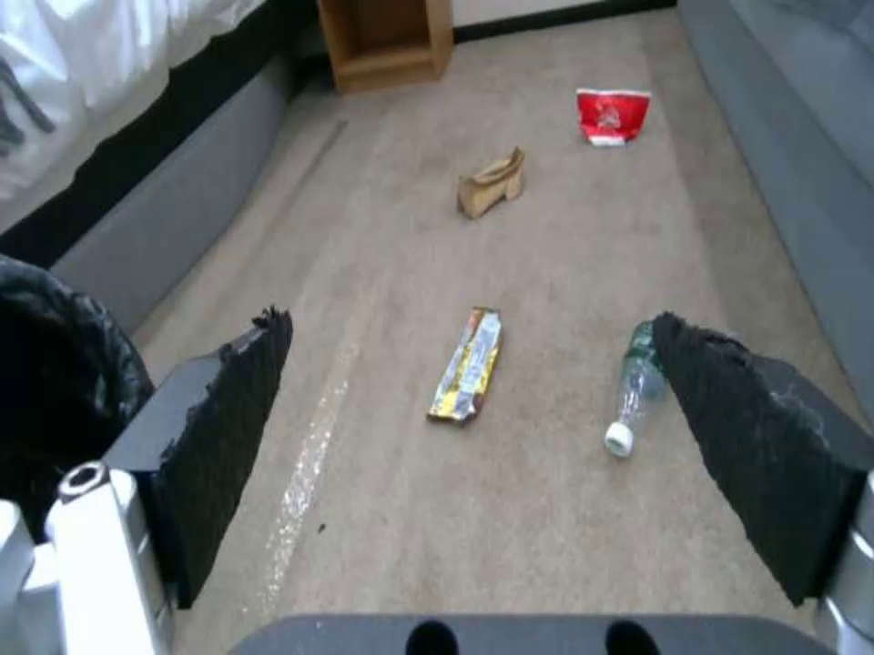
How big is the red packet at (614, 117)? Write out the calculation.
Physical size ≈ 14.3 cm
Endpoints: (579, 116), (643, 119)
Apparent size = sqrt((643 - 579)^2 + (119 - 116)^2) = 64 px
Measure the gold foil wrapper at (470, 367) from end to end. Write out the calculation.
Physical size ≈ 18.0 cm
Endpoints: (450, 419), (494, 310)
Apparent size = sqrt((494 - 450)^2 + (419 - 310)^2) = 118 px
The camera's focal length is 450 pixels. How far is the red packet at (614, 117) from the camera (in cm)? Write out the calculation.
Depth = focal length * physical size / apparent size = 450 * 14.3 / 64 = 100.5 cm
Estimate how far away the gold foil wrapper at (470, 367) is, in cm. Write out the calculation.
Depth = focal length * physical size / apparent size = 450 * 18.0 / 118 = 68.6 cm
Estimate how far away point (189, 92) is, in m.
1.08
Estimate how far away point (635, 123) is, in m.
1.03
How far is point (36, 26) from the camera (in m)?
0.69
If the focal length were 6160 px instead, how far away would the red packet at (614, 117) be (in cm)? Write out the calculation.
Depth = focal length * physical size / apparent size = 6160 * 14.3 / 64 = 1376.4 cm
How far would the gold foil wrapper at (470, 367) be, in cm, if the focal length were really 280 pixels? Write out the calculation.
Depth = focal length * physical size / apparent size = 280 * 18.0 / 118 = 42.7 cm
